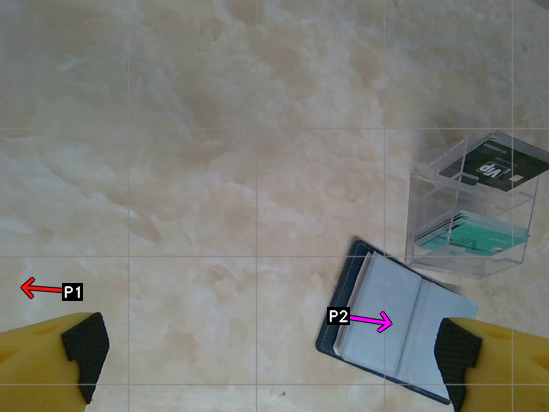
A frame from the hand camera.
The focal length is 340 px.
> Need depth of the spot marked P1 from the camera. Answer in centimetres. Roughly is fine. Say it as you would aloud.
Twenty-two centimetres
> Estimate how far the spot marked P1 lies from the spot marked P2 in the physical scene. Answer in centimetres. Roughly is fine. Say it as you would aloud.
Twenty-nine centimetres
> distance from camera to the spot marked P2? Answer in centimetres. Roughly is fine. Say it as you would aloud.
Thirty centimetres
